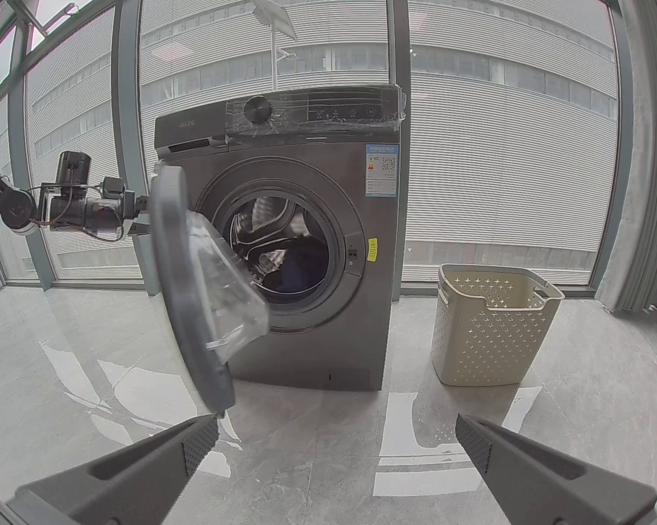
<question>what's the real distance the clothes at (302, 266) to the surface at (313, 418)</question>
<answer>Approximately 0.443 m.</answer>
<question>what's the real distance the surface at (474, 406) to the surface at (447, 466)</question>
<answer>Approximately 0.237 m.</answer>
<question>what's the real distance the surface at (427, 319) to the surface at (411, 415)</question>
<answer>Approximately 0.576 m.</answer>
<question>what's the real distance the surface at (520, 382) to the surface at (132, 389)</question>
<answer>Approximately 1.398 m.</answer>
